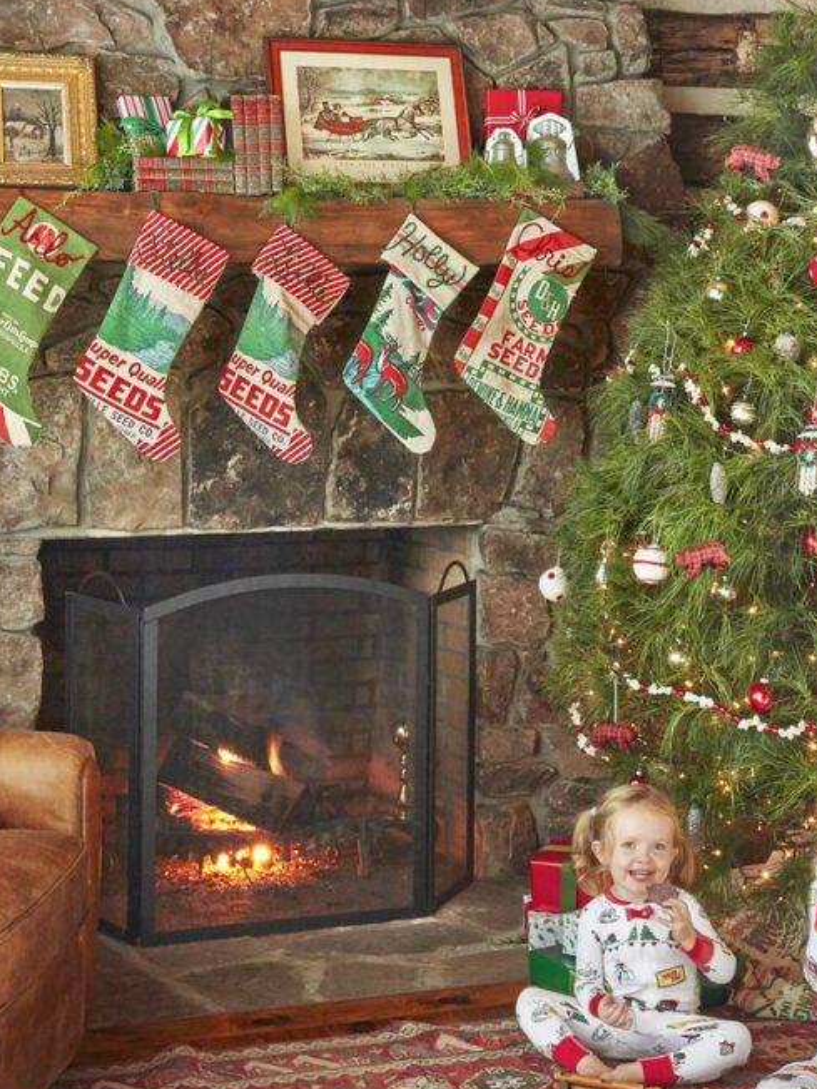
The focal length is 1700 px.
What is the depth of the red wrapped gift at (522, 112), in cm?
402.0
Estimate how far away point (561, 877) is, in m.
3.578
